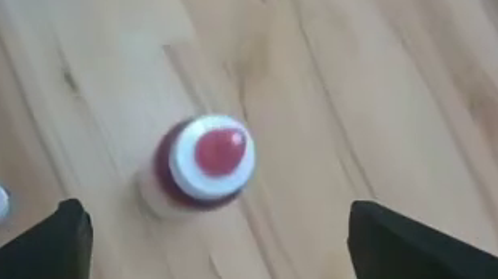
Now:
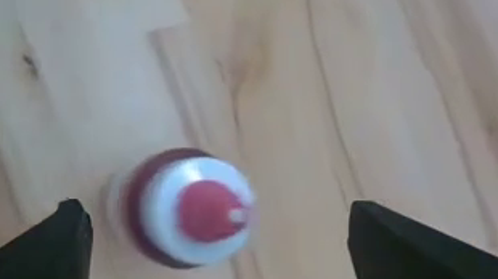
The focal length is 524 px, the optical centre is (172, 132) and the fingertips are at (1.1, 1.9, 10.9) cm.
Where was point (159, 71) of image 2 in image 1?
[175, 76]
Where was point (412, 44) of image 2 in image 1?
[391, 36]
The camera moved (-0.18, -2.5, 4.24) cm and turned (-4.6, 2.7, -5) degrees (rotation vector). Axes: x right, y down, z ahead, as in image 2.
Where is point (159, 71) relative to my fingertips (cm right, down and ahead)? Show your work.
Same point in image 1: (175, 76)
Lens distortion: small
Without the rotation = (175, 76) rotated by (4.6, -2.7, 5) degrees = (157, 32)
Shift in y = 32 - 71 = -39 px
Pixels from centre = 32 - 132 = -100 px
Depth = (focal length · move down - pixels from centre · move ahead) / shift = (524 · (-2.5) - (-100) · 4.24) / (-39) = (-1310 - (-424)) / (-39) = -886 / (-39) = 22.7 cm
Right of the camera = (x - centre x) · depth / focal length = (159 - 172) · 22.7 / 524 = -0.6 cm
Down from the camera = (y - centre y) · depth / focal length = (71 - 132) · 22.7 / 524 = -2.6 cm
Offset = (right, down, depth) - fingertips = (-0.6, -2.6, 22.7) - (1.1, 1.9, 10.9) = (-1.7, -4.5, 11.8) cm
Between the fingers? no
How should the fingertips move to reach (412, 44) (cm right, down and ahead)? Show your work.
Same point in image 1: (391, 36)
Lens distortion: small
Without the rotation = (391, 36) rotated by (4.6, -2.7, 5) degrees = (375, 13)
Shift in x = 375 - 412 = -37 px
Pixels from centre = 375 - 172 = 203 px
Depth = (focal length · move right - pixels from centre · move ahead) / shift = (524 · (-0.18) - 203 · 4.24) / (-37) = (-94.32 - 860.72) / (-37) = -955.04 / (-37) = 25.8 cm
Right of the camera = (x - centre x) · depth / focal length = (412 - 172) · 25.8 / 524 = 11.8 cm
Down from the camera = (y - centre y) · depth / focal length = (44 - 132) · 25.8 / 524 = -4.3 cm
Offset = (right, down, depth) - fingertips = (11.8, -4.3, 25.8) - (1.1, 1.9, 10.9) = (10.7, -6.2, 14.9) cm
Between the fingers? no
